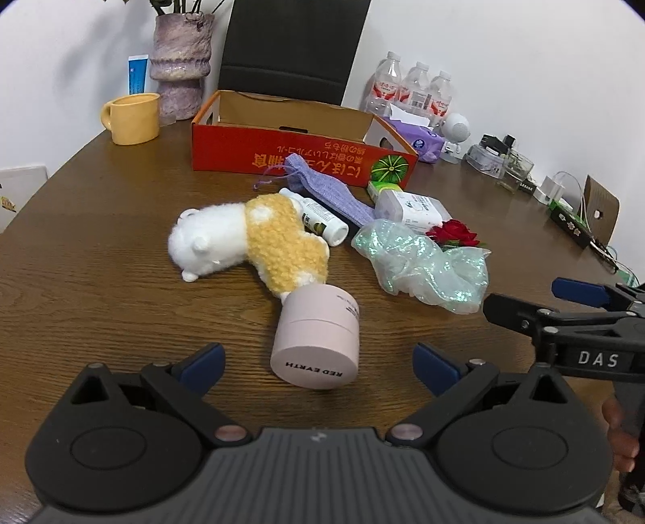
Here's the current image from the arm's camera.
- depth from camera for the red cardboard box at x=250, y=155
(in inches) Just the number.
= 14.8
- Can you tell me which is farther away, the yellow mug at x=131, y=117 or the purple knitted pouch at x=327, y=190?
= yellow mug
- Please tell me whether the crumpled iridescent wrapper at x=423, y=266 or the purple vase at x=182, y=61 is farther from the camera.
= purple vase
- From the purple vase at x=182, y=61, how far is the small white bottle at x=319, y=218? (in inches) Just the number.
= 17.6
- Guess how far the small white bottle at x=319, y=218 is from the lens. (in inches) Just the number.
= 12.0
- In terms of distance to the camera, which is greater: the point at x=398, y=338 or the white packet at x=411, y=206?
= white packet at x=411, y=206
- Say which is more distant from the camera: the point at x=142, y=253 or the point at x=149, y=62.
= point at x=149, y=62
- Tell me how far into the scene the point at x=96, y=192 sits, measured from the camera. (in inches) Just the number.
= 11.9
